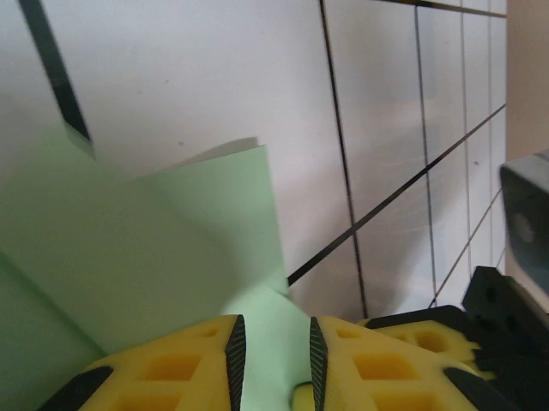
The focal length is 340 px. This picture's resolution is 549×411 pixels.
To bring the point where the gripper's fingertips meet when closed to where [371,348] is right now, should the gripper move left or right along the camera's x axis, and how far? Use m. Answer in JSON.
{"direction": "right", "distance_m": 0.019}

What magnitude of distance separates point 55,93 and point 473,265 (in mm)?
381

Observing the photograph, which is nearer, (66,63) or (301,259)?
(66,63)

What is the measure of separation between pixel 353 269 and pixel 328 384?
0.093 meters

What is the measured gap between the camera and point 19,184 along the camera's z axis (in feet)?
0.208

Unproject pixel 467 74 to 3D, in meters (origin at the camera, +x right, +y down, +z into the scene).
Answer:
(0.165, -0.113, 0.285)

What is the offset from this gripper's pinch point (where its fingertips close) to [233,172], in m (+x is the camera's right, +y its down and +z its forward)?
(-0.013, -0.045, 0.008)

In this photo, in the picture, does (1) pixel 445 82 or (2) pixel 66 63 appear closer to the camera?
(2) pixel 66 63

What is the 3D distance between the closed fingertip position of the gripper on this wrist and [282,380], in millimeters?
44

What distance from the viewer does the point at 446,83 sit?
0.244m

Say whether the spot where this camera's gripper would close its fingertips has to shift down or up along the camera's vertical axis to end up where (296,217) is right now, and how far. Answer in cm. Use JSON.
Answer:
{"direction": "up", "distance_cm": 3.0}

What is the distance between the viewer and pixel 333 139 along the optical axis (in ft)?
0.460

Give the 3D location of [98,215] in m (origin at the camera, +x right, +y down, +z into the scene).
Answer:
(-0.038, 0.002, 0.074)

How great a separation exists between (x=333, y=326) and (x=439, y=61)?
0.731 feet

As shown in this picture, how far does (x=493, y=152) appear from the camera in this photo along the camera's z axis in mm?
382

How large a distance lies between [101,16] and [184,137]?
1.23 inches

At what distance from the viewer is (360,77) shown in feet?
0.504

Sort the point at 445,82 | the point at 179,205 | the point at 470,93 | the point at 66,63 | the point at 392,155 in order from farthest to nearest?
the point at 470,93
the point at 445,82
the point at 392,155
the point at 179,205
the point at 66,63

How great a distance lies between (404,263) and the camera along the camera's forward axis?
0.205m

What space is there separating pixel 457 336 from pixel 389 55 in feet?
0.445

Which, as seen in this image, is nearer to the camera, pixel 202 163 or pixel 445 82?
pixel 202 163

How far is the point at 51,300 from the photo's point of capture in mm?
68

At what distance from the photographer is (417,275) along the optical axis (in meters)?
0.223

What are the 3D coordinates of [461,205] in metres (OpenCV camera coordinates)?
(0.166, -0.001, 0.296)

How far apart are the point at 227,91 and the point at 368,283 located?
0.394ft

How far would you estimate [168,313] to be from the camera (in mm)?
88

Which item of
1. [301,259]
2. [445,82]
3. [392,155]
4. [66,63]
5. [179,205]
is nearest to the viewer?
[66,63]
